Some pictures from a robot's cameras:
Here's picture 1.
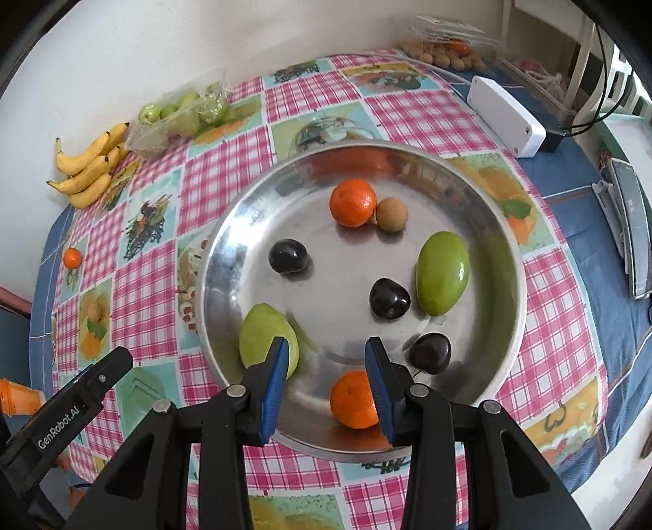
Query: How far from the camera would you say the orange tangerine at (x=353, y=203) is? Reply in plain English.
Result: Roughly 17.2 cm from the viewpoint.
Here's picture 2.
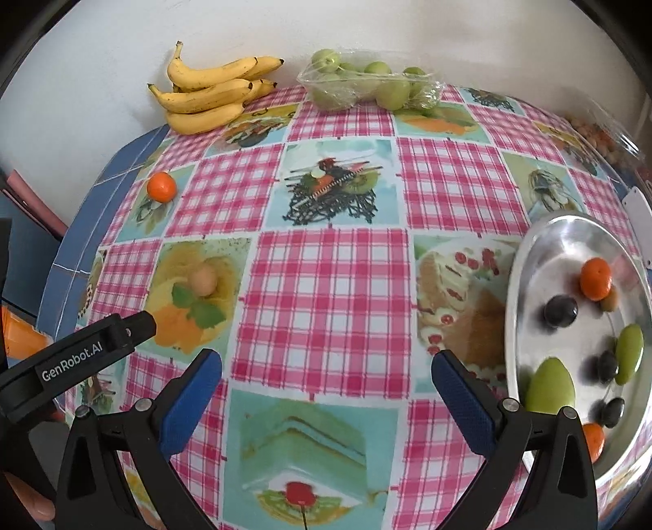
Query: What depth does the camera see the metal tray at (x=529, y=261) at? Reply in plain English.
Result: 13.4 cm from the camera.
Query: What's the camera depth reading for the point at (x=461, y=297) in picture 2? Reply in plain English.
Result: About 15.7 cm.
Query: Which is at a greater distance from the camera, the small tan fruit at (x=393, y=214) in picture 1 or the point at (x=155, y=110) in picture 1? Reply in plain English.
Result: The point at (x=155, y=110) in picture 1 sits farther back.
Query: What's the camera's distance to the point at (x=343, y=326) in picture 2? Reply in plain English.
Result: Its depth is about 16.4 cm.
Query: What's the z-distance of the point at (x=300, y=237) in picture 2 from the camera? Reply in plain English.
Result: 19.9 cm, roughly.
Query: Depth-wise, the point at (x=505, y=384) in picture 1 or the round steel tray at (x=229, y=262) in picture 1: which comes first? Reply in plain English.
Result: The point at (x=505, y=384) in picture 1, by the look of it.
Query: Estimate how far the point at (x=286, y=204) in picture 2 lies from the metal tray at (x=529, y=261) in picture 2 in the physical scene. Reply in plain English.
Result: About 20.7 cm.
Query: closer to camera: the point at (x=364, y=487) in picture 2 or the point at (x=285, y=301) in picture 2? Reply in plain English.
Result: The point at (x=364, y=487) in picture 2 is nearer.
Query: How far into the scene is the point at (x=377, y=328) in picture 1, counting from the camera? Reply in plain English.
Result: Close to 17.0 cm.
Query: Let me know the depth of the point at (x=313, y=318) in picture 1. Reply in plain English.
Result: I'd estimate 18.1 cm.
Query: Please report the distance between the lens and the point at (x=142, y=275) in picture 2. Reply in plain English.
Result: Approximately 21.9 cm.
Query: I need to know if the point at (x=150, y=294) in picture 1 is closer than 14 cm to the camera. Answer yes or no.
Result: no
